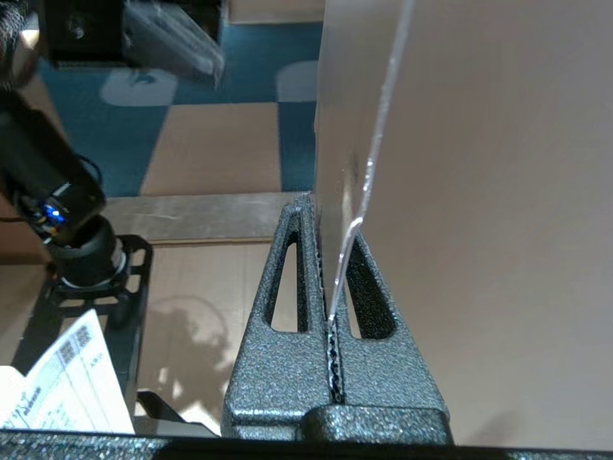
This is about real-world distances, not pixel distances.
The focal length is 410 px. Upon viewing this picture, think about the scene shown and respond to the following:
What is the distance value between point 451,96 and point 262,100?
5.144 ft

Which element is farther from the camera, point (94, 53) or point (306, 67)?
point (306, 67)

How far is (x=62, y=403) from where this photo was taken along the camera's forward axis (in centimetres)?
28.6

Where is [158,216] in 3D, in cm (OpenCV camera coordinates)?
(-52.0, -4.5, 140.1)

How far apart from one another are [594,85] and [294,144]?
1464mm

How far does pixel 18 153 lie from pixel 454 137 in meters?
0.504

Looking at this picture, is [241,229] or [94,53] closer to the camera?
[94,53]

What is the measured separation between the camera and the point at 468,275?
1.747 feet

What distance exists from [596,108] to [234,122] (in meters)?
1.682

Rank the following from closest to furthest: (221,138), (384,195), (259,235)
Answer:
(384,195) → (259,235) → (221,138)

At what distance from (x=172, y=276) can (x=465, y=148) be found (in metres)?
0.980

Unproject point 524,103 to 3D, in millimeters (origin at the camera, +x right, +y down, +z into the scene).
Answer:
(204, -119, 403)

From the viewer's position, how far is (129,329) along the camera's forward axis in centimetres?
51.4

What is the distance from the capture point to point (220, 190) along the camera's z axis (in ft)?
4.991

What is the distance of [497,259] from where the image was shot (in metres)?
0.465

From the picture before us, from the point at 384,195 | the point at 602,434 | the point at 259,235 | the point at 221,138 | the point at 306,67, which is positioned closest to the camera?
the point at 602,434

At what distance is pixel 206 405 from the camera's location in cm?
97.7

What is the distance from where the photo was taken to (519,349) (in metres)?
0.433

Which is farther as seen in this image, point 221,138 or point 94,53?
point 221,138

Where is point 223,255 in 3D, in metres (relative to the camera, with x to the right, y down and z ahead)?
(-0.269, 0.081, 1.305)

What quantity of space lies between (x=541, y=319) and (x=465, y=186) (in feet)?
0.611

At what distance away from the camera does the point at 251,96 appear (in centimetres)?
203.3

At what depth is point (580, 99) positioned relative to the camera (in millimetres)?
335
